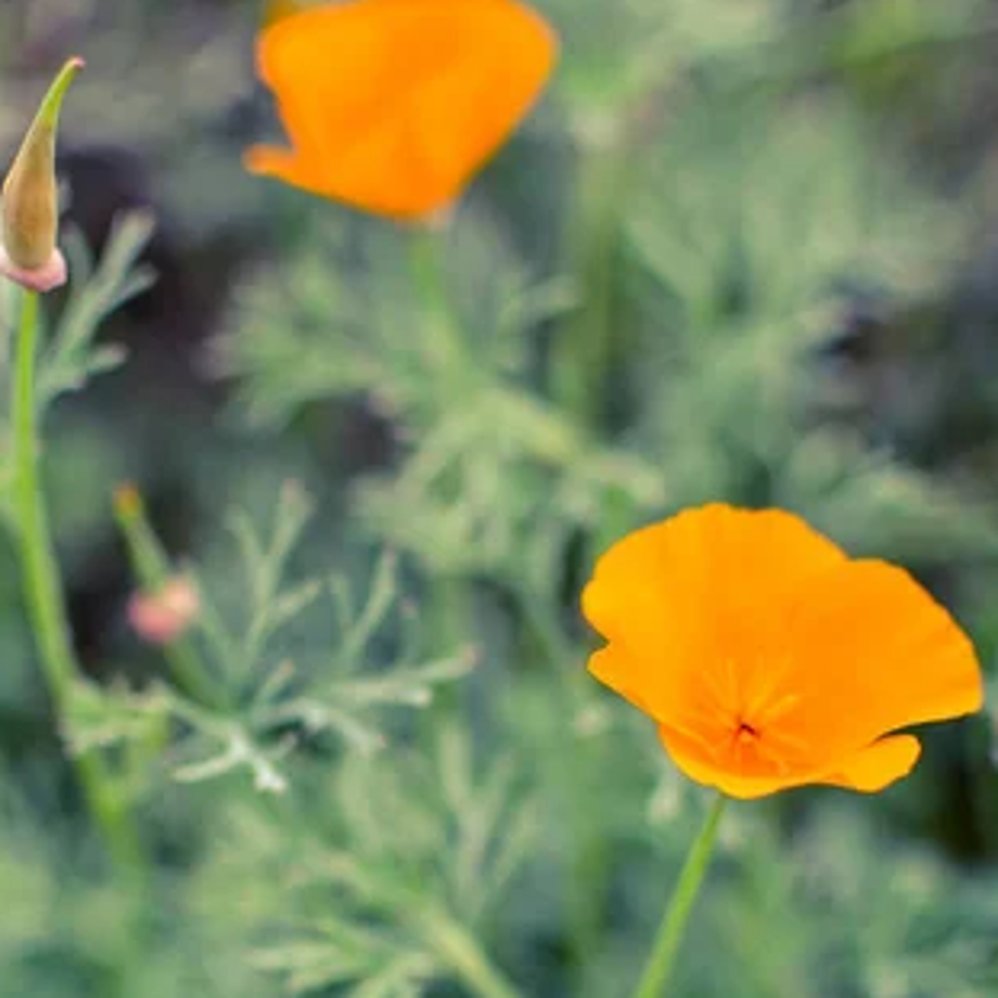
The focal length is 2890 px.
From the lens, pixel <896, 646> is about 13 in away.
Pixel <810, 171> sits deeper in the scene than the thin stalk at <52, 585>, by 5 in.
The straight-line distance between the out-of-focus flower in background at <399, 91> and pixel <896, 646> is 4 in.
The out-of-focus flower in background at <399, 91> has a depth from the camera of 15 in.
